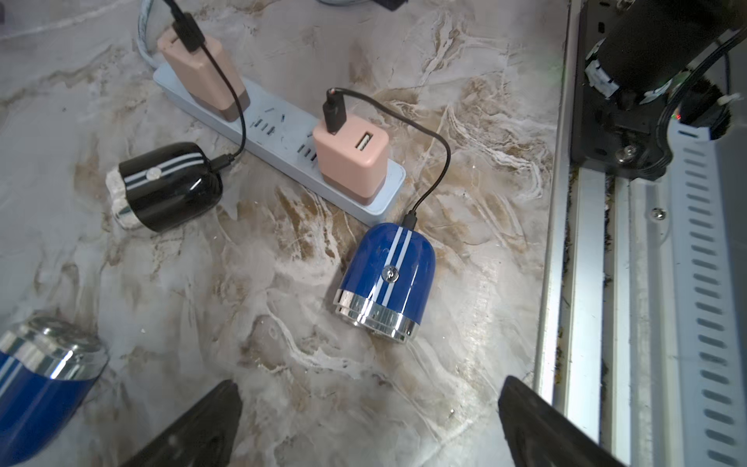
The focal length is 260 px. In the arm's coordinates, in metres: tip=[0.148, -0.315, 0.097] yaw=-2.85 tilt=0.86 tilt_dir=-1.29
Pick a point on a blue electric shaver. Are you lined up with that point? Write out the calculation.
Blue electric shaver: pixel (385, 287)
Going straight down, the gripper lands at: (367, 375)
Offset right in the image ≈ 0.010 m
Offset up in the image ≈ 0.047 m
Image right, in the arm's axes = (cos(yaw), sin(yaw)) = (cos(-2.85), sin(-2.85)) = (-0.958, -0.287)
Image up, in the arm's axes = (-sin(yaw), cos(yaw)) = (0.287, -0.958)
Move = offset right · image right + offset up · image up = 0.010 · (-0.958, -0.287) + 0.047 · (0.287, -0.958) = (0.004, -0.048) m
New position = tip + move = (0.148, -0.315) + (0.004, -0.048) = (0.152, -0.363) m
Length of the move = √(0.004² + (-0.048)²) = 0.048 m
Lined up (within 0.02 m)? 0.048 ≥ 0.02, so no
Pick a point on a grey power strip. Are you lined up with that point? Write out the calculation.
Grey power strip: pixel (278, 125)
Going straight down, the gripper lands at: (367, 375)
Offset right in the image ≈ -0.070 m
Offset up in the image ≈ 0.168 m
Image right, in the arm's axes = (cos(yaw), sin(yaw)) = (cos(-2.85), sin(-2.85)) = (-0.958, -0.287)
Image up, in the arm's axes = (-sin(yaw), cos(yaw)) = (0.287, -0.958)
Move = offset right · image right + offset up · image up = -0.070 · (-0.958, -0.287) + 0.168 · (0.287, -0.958) = (0.115, -0.141) m
New position = tip + move = (0.148, -0.315) + (0.115, -0.141) = (0.263, -0.456) m
Length of the move = √(0.115² + (-0.141)²) = 0.182 m
Lined up (within 0.02 m)? 0.182 ≥ 0.02, so no
